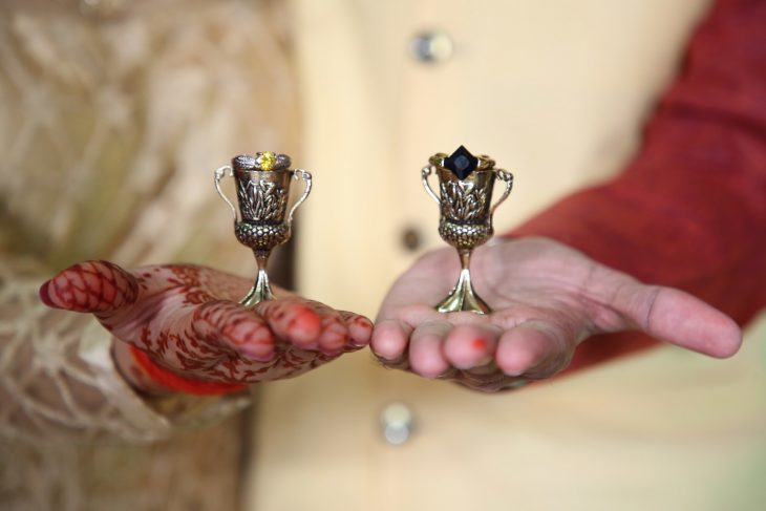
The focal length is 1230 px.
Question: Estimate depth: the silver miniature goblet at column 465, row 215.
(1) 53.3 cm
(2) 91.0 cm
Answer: 1

